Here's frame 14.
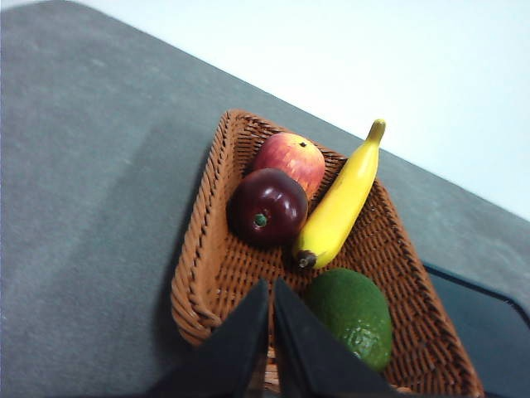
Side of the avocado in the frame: right.
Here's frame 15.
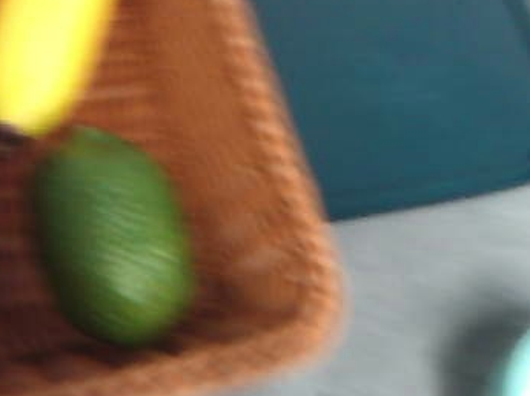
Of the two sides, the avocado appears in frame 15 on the left.
